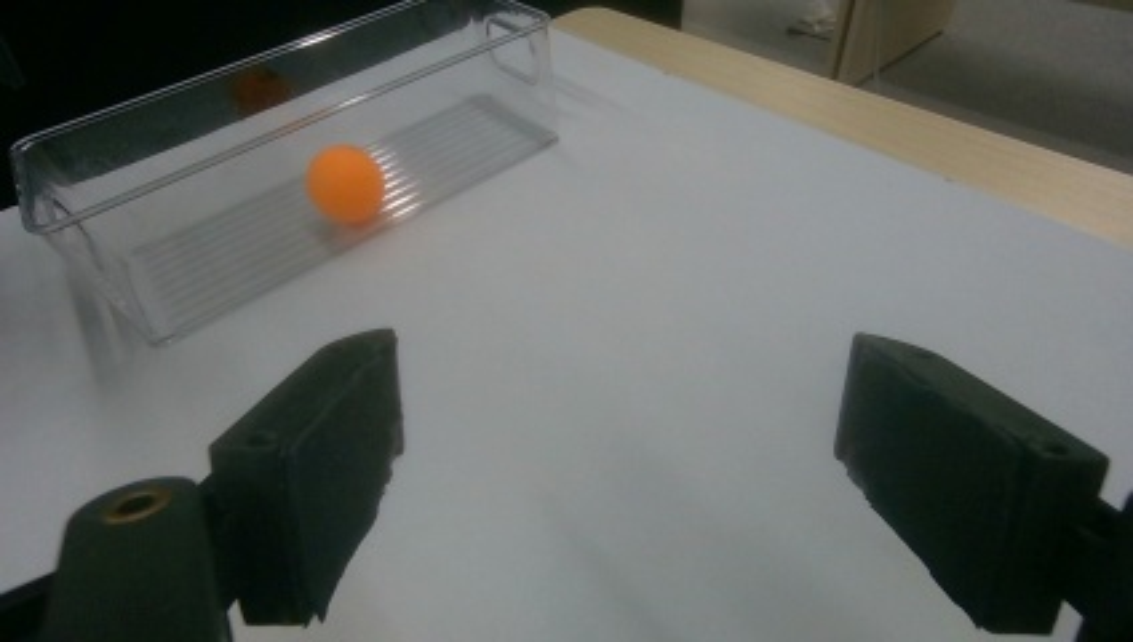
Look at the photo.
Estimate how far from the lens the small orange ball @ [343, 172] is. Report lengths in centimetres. 29.3 centimetres
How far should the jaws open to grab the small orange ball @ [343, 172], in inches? 1.5 inches
